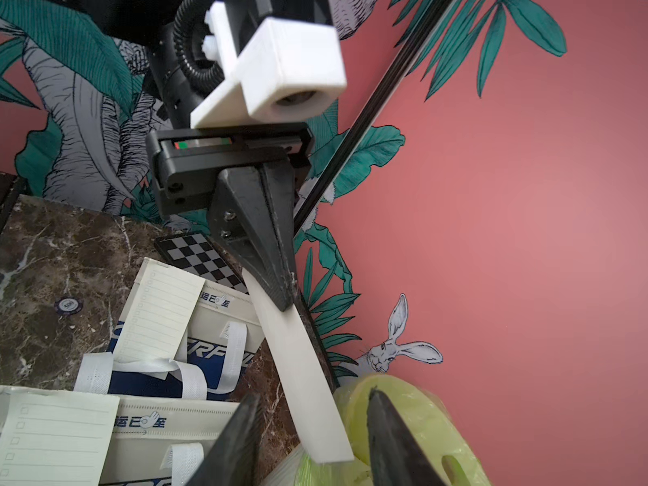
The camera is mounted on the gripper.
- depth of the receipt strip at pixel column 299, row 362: 0.155 meters
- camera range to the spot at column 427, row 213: 0.688 meters
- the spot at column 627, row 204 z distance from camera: 0.466 meters
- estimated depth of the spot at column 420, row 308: 0.658 meters
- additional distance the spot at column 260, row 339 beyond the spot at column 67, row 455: 0.221 meters
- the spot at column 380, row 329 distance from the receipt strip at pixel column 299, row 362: 0.602 meters
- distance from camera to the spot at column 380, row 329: 0.716 meters
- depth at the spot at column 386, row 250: 0.748 meters
